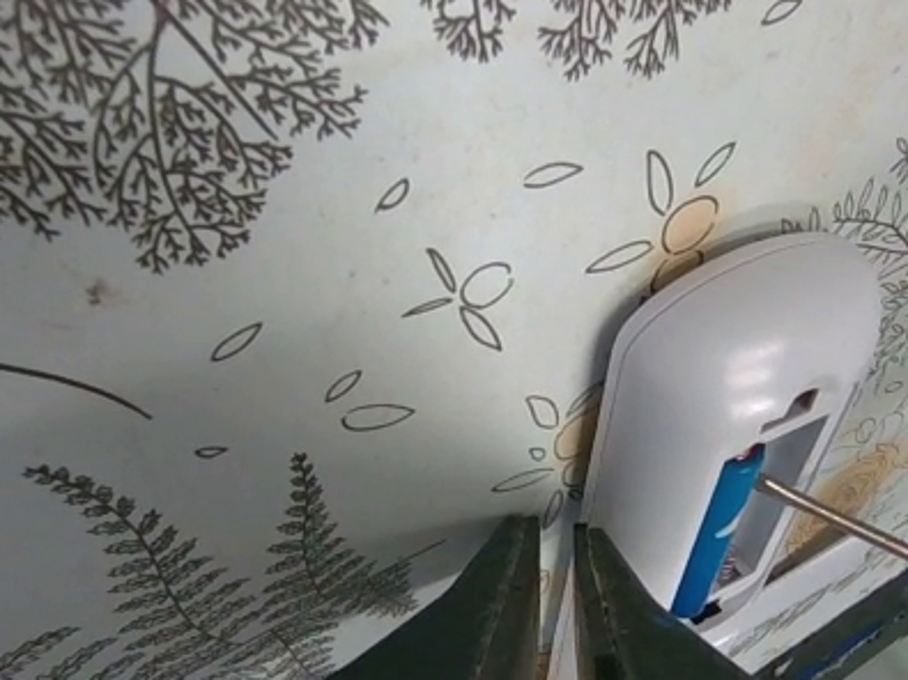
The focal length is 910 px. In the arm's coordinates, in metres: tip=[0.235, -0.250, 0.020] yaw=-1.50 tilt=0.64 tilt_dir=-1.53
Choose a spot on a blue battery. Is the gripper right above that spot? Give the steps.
Blue battery: at (736, 476)
Where the gripper would land: (538, 522)
Gap right in the image ≈ 0.023 m
Gap up in the image ≈ 0.016 m
Image right, in the arm's axes = (cos(yaw), sin(yaw)) = (cos(-1.50), sin(-1.50)) = (0.071, -0.997)
Image up, in the arm's axes = (-sin(yaw), cos(yaw)) = (0.997, 0.071)
Move = gap right × image right + gap up × image up = 0.023 × (0.071, -0.997) + 0.016 × (0.997, 0.071) = (0.018, -0.022) m
New position = tip + move = (0.235, -0.250) + (0.018, -0.022) = (0.253, -0.272) m
Distance to move = √(0.018² + (-0.022)²) = 0.028 m
Lined up (within 0.02 m)? 0.028 ≥ 0.02, so no
